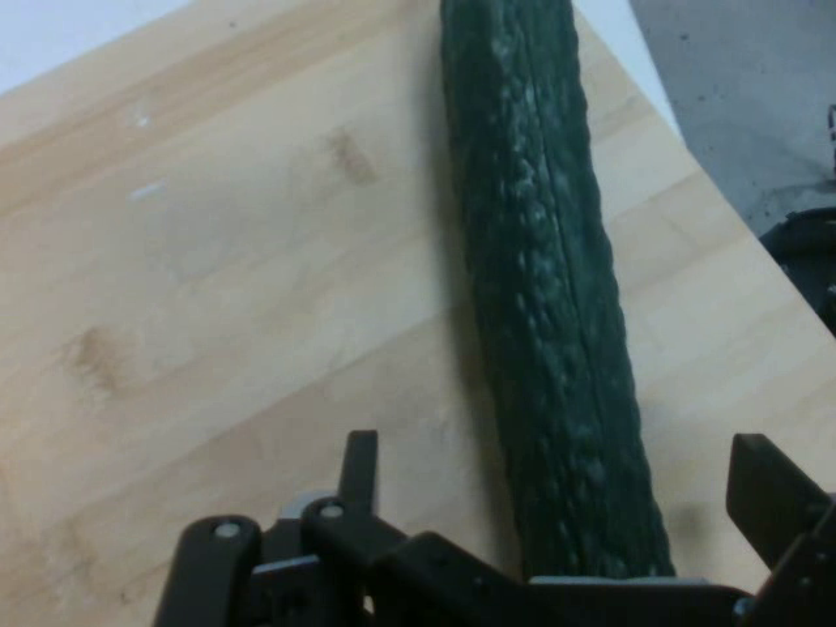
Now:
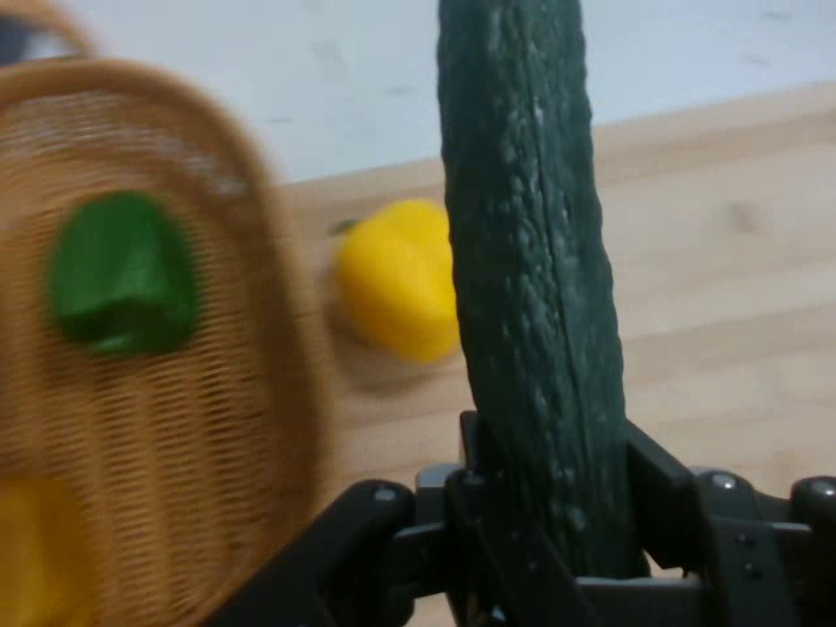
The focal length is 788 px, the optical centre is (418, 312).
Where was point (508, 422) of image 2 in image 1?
moved
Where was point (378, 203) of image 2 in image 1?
out of view
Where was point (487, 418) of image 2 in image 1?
moved
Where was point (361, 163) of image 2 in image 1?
out of view
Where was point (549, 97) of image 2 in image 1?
moved
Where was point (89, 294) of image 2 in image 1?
out of view
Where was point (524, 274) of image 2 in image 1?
moved
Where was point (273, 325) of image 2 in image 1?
out of view
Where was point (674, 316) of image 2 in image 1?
[226, 423]
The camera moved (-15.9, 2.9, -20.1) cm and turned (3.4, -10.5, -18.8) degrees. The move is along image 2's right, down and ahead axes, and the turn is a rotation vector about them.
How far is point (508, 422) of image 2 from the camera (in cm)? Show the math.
Same point in image 1: it moved, so can't triangulate
Depth: about 14.6 cm
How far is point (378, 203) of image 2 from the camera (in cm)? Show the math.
Same point in image 1: out of view, so can't triangulate
Depth: about 46.1 cm
